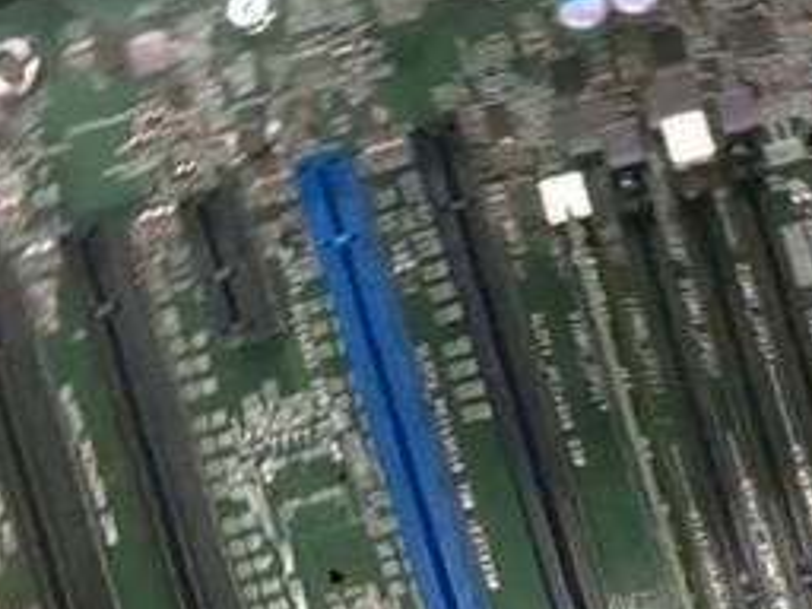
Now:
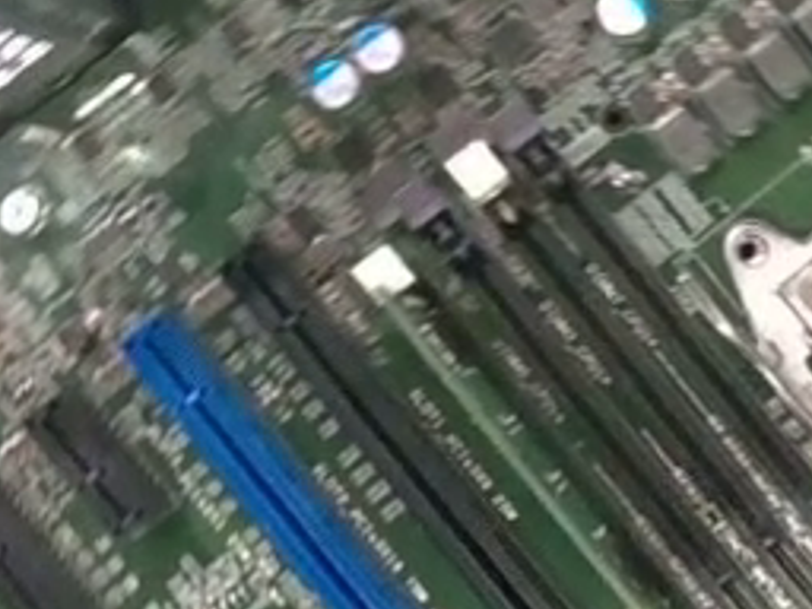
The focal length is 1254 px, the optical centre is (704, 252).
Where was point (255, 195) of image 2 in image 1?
[462, 77]
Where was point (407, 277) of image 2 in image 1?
[586, 208]
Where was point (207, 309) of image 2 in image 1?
[380, 164]
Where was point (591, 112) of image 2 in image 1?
[797, 125]
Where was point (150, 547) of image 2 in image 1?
[240, 359]
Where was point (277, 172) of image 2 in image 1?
[491, 66]
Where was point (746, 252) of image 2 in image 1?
out of view
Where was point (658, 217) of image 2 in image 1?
out of view
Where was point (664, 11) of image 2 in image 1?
out of view
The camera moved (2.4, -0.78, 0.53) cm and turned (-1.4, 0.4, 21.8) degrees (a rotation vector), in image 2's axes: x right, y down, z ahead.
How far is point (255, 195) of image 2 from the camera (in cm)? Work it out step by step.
In image 1: (462, 77)
Lens distortion: small
With the camera's turn undone = (462, 77) rotated by (1.4, -0.4, -21.8) degrees = (399, 151)
Disparity in x = 399 − 255 = 144 px
Pixels from centre = 399 − 704 = -305 px
Depth = (focal length × move right − pixels from centre × move ahead) ÷ disparity = (1254 × 2.4 − (-305) × 0.53) ÷ 144 = (3009.6 − (-161.65)) ÷ 144 = 3171.25 ÷ 144 = 22.0 cm
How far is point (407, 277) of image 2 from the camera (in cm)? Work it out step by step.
In image 1: (586, 208)
Lens distortion: small
With the camera's turn undone = (586, 208) rotated by (1.4, -0.4, -21.8) degrees = (564, 227)
Disparity in x = 564 − 407 = 157 px
Pixels from centre = 564 − 704 = -140 px
Depth = (focal length × move right − pixels from centre × move ahead) ÷ disparity = (1254 × 2.4 − (-140) × 0.53) ÷ 157 = (3009.6 − (-74.2)) ÷ 157 = 3083.8 ÷ 157 = 19.6 cm
